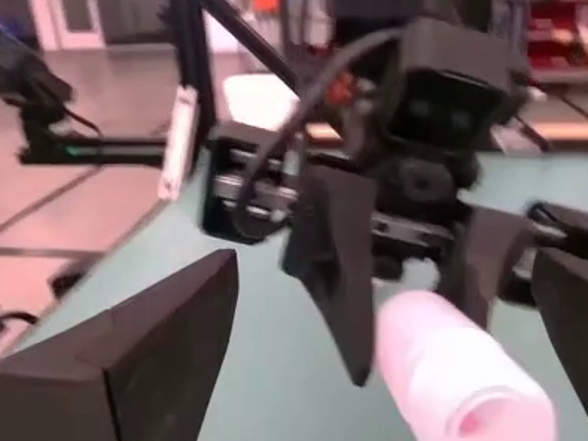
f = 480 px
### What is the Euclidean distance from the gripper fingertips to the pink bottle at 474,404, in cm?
I estimate 4 cm.

